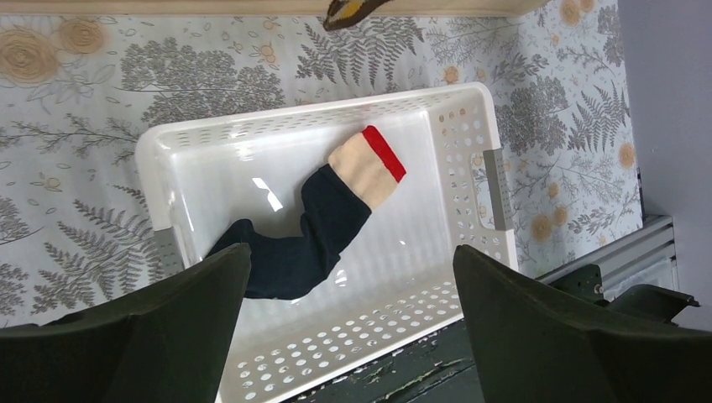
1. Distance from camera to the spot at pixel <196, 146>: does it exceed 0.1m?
Yes
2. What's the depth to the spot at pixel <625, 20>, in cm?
Roughly 55.0cm
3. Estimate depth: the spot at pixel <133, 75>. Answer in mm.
Roughly 290mm
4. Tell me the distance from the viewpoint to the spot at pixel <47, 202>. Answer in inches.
Roughly 10.6in
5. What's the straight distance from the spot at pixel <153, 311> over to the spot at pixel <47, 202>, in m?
Roughly 0.271m
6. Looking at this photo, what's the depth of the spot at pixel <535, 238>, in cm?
Roughly 48.5cm
